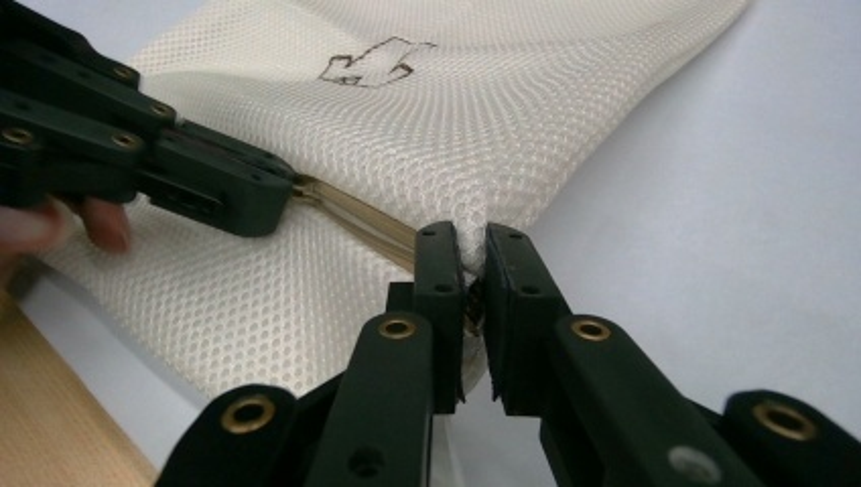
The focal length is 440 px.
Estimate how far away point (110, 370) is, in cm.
15.8
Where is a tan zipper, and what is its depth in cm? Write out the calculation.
Position in the image: (356, 218)
Opposite edges: (349, 233), (368, 203)
Size in the image = sqrt((368 - 349)**2 + (233 - 203)**2) = 36 px
Actual size ~ 1.1 cm
Distance from the camera = focal length * actual size / size in the image = 440 * 1.1 / 36 = 13.4 cm
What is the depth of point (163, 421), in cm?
14.6
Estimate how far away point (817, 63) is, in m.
0.223
